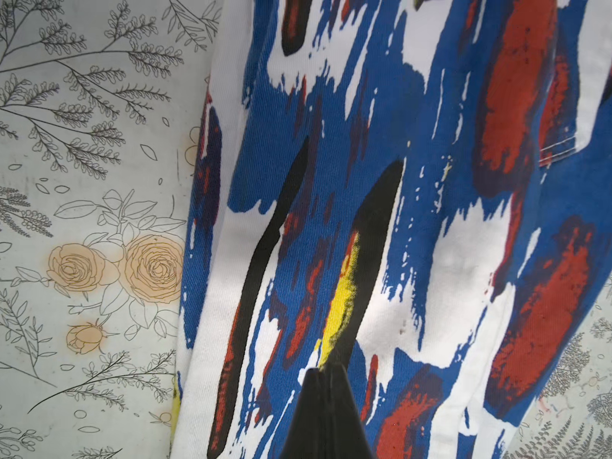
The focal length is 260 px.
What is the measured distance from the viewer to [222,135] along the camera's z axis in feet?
0.475

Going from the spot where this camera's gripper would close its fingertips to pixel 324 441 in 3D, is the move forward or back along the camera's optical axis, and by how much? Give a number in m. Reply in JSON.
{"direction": "back", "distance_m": 0.032}

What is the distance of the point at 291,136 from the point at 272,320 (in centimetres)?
10.8

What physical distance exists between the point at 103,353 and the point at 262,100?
0.167m

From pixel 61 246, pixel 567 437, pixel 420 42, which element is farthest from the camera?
pixel 567 437

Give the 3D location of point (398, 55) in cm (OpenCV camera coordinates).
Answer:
(4.6, -8.1, 12.7)

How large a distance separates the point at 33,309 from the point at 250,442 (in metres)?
0.152

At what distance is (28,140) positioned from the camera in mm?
137

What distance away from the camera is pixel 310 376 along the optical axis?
85mm

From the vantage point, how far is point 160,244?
152 millimetres

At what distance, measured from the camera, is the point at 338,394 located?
0.077 m

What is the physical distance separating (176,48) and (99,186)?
3.09 inches

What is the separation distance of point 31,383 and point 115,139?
0.467 ft

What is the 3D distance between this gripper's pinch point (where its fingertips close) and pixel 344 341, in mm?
84

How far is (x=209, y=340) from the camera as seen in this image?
165 millimetres

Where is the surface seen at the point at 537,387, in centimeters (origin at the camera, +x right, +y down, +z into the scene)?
(19.1, 12.2, 20.1)

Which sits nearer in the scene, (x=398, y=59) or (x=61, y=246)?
(x=398, y=59)

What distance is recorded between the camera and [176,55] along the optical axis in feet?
0.446

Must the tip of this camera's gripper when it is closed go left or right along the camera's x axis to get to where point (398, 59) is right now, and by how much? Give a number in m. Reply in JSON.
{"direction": "right", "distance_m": 0.041}

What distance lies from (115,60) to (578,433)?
43.7cm

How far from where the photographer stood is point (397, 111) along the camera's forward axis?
0.437 ft

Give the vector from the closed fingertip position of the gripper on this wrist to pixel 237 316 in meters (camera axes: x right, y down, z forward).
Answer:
(-0.048, 0.000, 0.071)

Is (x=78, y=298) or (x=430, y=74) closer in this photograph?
(x=430, y=74)

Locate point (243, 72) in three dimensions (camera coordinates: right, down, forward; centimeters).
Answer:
(-3.2, -7.8, 14.0)

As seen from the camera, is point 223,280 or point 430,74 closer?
point 430,74

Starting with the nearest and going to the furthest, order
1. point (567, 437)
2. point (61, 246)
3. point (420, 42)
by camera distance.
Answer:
point (420, 42) < point (61, 246) < point (567, 437)

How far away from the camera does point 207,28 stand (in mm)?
135
